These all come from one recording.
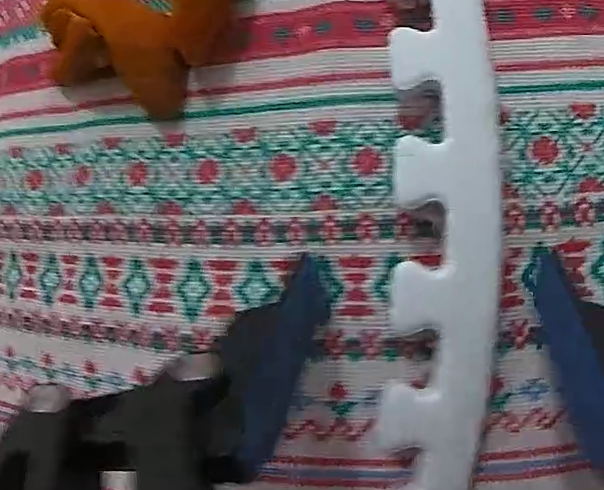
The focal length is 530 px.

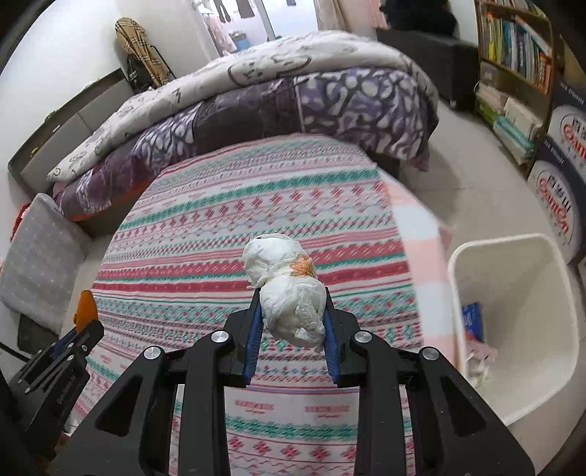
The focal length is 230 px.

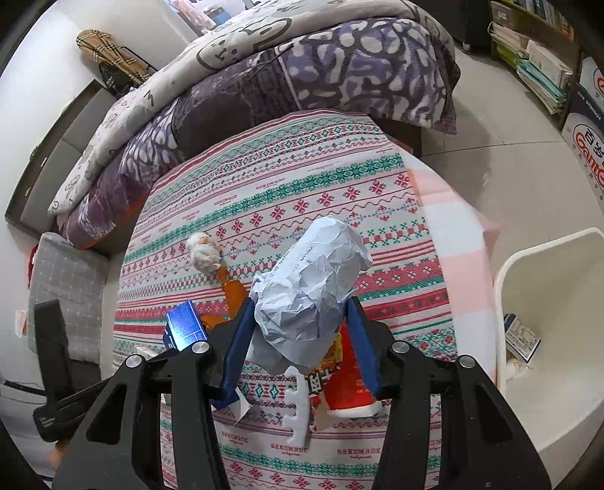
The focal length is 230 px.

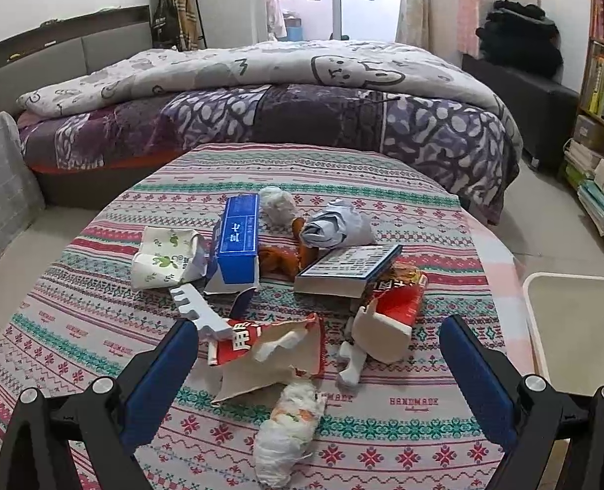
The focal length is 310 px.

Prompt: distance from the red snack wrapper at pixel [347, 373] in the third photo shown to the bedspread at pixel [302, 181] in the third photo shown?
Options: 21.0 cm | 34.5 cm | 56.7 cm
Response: 21.0 cm

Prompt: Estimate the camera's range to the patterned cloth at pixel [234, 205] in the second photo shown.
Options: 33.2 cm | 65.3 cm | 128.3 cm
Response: 33.2 cm

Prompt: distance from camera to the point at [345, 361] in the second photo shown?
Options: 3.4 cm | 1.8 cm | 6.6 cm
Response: 6.6 cm

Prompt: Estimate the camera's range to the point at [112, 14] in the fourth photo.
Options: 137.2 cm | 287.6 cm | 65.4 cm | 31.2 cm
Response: 137.2 cm

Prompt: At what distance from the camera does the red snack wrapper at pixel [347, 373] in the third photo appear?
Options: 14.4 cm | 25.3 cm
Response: 14.4 cm

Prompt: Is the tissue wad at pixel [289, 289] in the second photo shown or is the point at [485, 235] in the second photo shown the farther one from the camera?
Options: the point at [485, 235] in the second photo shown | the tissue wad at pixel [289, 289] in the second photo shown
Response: the point at [485, 235] in the second photo shown

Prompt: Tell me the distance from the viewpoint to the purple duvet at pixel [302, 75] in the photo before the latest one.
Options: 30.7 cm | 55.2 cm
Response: 30.7 cm

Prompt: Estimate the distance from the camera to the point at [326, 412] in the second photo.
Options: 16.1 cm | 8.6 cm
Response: 16.1 cm

